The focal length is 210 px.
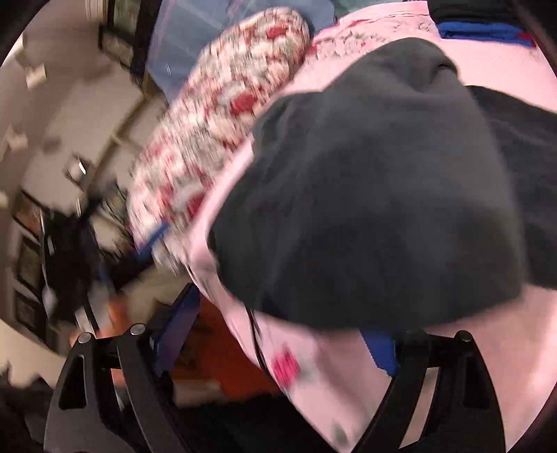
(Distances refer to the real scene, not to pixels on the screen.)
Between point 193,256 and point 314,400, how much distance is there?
10.58 inches

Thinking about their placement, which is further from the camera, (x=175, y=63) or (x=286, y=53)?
(x=175, y=63)

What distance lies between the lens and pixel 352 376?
9.9 centimetres

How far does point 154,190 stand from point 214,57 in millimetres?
517

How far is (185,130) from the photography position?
411 millimetres

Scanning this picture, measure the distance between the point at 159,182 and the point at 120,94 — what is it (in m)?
2.099

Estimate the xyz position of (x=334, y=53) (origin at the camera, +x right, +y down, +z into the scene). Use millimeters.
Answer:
(130, -385, 343)

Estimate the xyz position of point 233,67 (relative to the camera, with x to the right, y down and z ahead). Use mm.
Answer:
(-104, -396, 413)

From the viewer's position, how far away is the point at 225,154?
424 mm

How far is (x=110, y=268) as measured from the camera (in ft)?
0.641

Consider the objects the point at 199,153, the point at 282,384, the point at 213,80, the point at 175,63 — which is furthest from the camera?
the point at 175,63

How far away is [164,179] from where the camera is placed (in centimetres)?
41.5

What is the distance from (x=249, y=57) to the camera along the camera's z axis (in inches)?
15.92

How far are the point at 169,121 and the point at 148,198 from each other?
0.285 metres

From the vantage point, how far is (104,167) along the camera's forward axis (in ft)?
5.398

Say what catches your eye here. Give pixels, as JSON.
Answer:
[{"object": "pants", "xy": [366, 195]}]

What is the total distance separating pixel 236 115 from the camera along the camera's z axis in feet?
1.348

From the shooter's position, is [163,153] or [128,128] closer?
[163,153]
